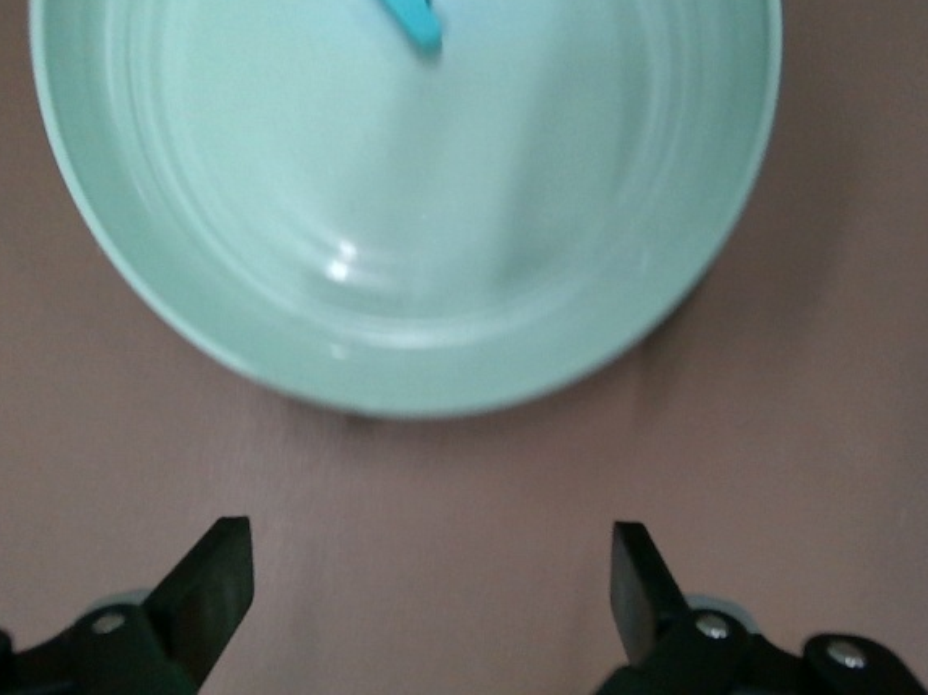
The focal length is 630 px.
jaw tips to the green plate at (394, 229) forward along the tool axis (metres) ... 0.036
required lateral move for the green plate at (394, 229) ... left
